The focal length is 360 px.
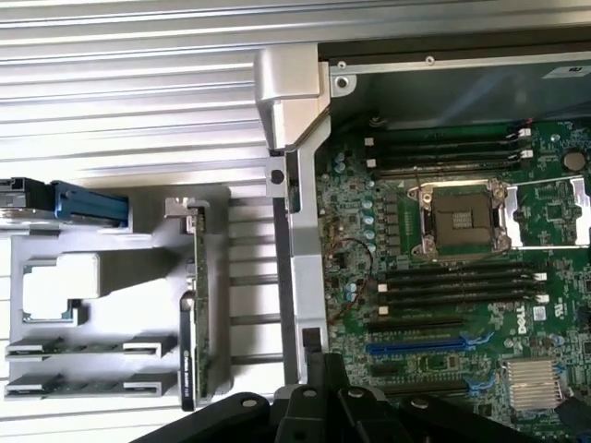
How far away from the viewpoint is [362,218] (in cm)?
35.2

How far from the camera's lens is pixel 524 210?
353mm

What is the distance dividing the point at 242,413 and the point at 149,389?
0.944ft

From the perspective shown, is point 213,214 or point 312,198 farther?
point 213,214

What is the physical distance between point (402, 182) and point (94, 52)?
0.348m

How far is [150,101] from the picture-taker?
1.244 feet

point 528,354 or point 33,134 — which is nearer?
point 528,354

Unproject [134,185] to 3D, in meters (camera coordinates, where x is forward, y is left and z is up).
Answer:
(0.374, 0.165, 0.041)

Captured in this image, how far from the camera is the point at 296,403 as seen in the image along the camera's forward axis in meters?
0.101

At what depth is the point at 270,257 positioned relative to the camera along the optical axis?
369 millimetres

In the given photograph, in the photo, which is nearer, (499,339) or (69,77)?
(499,339)

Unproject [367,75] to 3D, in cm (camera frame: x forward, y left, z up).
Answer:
(20.9, -4.2, 8.7)

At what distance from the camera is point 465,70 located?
0.704ft

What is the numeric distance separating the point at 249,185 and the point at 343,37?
0.182 m

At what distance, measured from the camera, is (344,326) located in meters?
0.348

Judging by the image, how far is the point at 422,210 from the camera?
1.139 feet

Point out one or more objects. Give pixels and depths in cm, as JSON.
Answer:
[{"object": "processor socket", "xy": [463, 216], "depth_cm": 35.2}]

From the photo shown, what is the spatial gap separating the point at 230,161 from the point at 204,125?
47 millimetres
